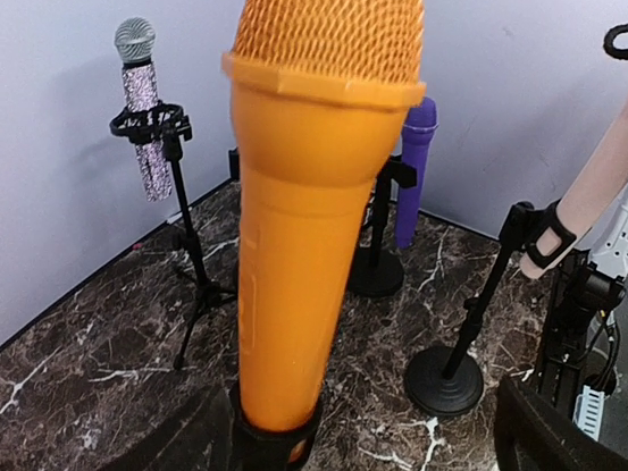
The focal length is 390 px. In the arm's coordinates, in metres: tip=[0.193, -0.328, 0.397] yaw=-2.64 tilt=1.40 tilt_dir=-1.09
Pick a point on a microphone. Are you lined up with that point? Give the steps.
Microphone: pixel (134, 36)
Where the gripper would land if lowered vertically: below the image
Error right in the image ≈ -0.251 m
Error up in the image ≈ 0.355 m
Image right, in the arm's axes = (cos(yaw), sin(yaw)) = (cos(-2.64), sin(-2.64)) = (-0.877, -0.481)
Image up, in the arm's axes = (-sin(yaw), cos(yaw)) = (0.481, -0.877)
Move = error right × image right + error up × image up = -0.251 × (-0.877, -0.481) + 0.355 × (0.481, -0.877) = (0.391, -0.191) m
New position = tip + move = (0.193, -0.328) + (0.391, -0.191) = (0.584, -0.519) m
Length of the move = √(0.391² + (-0.191)²) = 0.435 m
Lined up (within 0.02 m)? 0.435 ≥ 0.02, so no
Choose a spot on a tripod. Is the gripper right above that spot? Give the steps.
Tripod: pixel (170, 125)
Where the gripper would land if lowered vertically: below the image
Error right in the image ≈ -0.202 m
Error up in the image ≈ 0.329 m
Image right, in the arm's axes = (cos(yaw), sin(yaw)) = (cos(-2.64), sin(-2.64)) = (-0.877, -0.481)
Image up, in the arm's axes = (-sin(yaw), cos(yaw)) = (0.481, -0.877)
Move = error right × image right + error up × image up = -0.202 × (-0.877, -0.481) + 0.329 × (0.481, -0.877) = (0.335, -0.191) m
New position = tip + move = (0.193, -0.328) + (0.335, -0.191) = (0.528, -0.519) m
Length of the move = √(0.335² + (-0.191)²) = 0.386 m
Lined up (within 0.02 m)? 0.386 ≥ 0.02, so no
